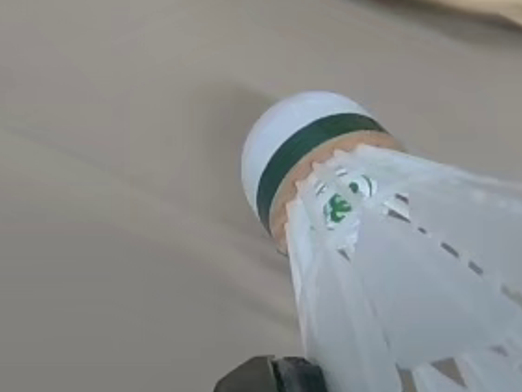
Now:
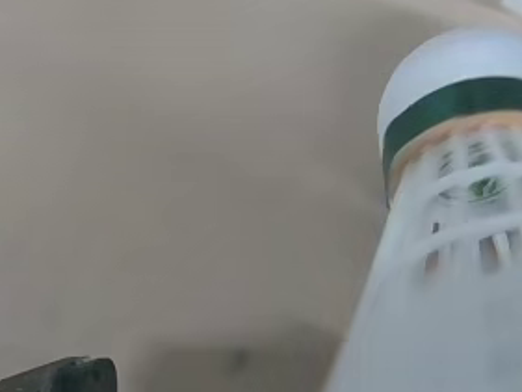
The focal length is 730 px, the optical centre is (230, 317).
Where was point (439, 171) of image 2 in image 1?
moved
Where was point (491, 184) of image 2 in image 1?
moved
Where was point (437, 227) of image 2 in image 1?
moved
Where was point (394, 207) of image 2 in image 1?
moved
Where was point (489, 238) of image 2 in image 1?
moved
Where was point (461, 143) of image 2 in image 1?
moved
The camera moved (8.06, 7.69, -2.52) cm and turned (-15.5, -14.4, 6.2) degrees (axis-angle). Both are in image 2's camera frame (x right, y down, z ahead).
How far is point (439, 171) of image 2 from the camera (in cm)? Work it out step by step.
Same point in image 1: it moved, so can't triangulate
Depth ≈ 10.2 cm
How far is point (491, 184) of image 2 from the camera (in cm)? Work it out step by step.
Same point in image 1: it moved, so can't triangulate
Depth ≈ 9.5 cm
